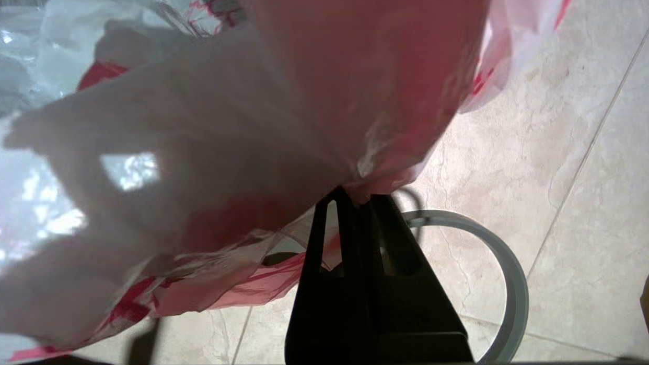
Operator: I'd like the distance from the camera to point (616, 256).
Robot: The estimated depth of point (616, 256) from the camera is 40.6 cm.
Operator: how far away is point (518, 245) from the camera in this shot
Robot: In this image, the depth of point (518, 245) is roughly 38.9 cm.
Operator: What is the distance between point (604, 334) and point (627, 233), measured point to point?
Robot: Measured in 3D, the distance from point (604, 334) to point (627, 233) is 13.8 cm.
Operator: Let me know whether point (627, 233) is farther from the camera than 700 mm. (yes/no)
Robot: no
